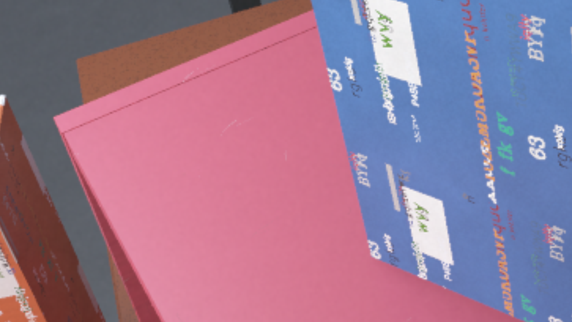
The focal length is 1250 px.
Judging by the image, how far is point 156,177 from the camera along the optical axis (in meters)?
0.440

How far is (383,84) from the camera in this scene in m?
0.329

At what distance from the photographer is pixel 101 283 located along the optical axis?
1.861 meters

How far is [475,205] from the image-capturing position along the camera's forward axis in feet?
1.098

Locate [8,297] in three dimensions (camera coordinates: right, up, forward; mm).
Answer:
(-109, -54, 513)

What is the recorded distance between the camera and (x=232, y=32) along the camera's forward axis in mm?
839

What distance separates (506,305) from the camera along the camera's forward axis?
0.353m

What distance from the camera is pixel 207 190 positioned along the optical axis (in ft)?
1.409

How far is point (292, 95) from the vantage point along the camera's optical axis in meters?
0.461

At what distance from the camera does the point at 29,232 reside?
52.5 centimetres
